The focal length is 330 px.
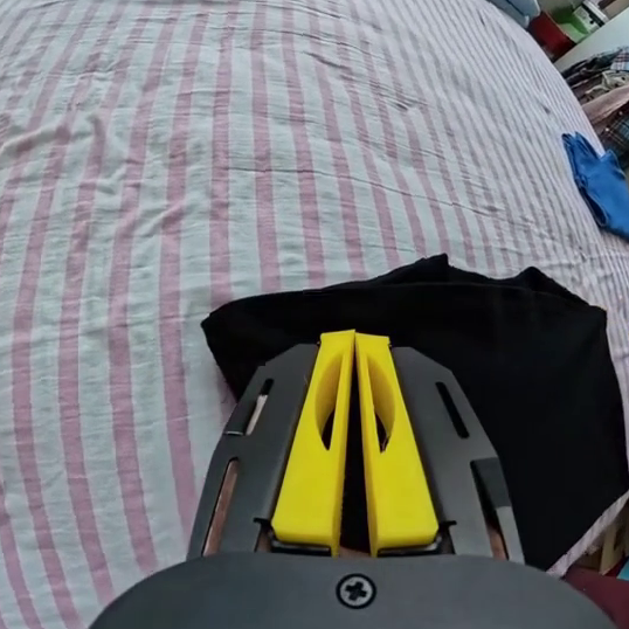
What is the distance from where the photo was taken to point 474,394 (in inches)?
9.74

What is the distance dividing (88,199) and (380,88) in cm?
32.1

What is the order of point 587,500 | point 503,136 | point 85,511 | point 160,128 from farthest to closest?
point 503,136 > point 587,500 > point 160,128 > point 85,511

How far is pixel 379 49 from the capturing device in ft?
1.15

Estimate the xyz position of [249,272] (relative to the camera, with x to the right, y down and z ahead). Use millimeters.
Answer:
(-44, -28, 219)

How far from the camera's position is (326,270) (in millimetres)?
238

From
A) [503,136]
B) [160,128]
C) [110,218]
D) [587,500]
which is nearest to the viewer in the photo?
[110,218]

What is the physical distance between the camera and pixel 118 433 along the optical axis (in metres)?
0.17

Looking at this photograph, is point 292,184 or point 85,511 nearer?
point 85,511

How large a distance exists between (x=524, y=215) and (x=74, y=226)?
47.9 centimetres

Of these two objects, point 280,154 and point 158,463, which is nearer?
point 158,463

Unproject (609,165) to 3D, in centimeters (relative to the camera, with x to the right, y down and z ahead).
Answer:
(70.1, -38.1, 54.6)

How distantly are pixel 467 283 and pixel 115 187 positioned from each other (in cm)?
28.4

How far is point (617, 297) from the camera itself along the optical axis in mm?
434

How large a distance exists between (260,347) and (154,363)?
2.60 inches

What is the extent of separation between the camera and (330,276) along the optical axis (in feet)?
0.78

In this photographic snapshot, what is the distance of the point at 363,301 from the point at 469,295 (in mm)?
105

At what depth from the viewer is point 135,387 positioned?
17.9 centimetres

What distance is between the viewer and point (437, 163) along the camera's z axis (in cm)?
32.5

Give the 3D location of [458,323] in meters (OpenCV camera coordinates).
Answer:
(0.119, 0.006, 0.254)

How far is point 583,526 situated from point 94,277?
53.7 cm

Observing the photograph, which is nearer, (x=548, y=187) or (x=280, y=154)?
(x=280, y=154)

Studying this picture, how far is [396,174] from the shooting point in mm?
296
